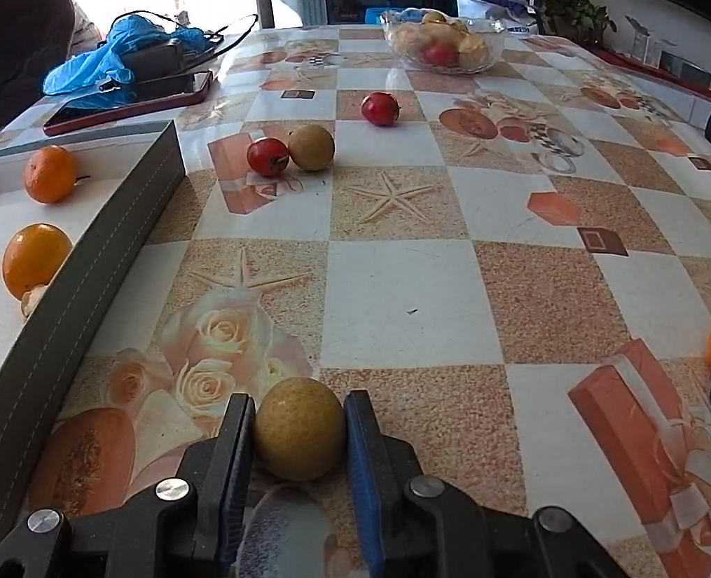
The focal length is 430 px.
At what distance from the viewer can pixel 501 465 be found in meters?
0.116

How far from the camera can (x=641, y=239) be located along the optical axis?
0.195 metres

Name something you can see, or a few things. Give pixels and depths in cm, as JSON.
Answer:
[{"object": "brown-yellow round fruit", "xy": [299, 428], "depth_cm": 10.1}, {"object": "table", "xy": [448, 270], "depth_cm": 17.4}, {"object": "grey-walled tray", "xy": [84, 284], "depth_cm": 13.7}]

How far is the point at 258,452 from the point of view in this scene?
4.13 inches

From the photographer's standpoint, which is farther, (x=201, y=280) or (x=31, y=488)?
(x=201, y=280)

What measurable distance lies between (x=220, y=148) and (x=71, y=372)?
0.170m

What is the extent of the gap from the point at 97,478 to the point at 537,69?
1.692 feet

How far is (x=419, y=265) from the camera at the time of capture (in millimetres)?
176

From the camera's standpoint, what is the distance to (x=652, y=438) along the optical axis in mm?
119

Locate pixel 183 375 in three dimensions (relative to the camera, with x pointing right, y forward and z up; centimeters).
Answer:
(-5.8, 13.5, -2.9)

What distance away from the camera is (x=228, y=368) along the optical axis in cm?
13.8

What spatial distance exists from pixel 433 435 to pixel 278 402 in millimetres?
49

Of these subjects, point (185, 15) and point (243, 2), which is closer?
point (185, 15)

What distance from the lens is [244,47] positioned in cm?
44.9

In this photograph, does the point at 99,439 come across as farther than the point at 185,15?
No

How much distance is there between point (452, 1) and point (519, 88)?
158.0 cm

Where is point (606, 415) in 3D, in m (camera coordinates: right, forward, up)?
(0.088, 0.126, -0.042)

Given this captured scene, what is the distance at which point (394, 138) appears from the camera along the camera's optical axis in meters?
0.258
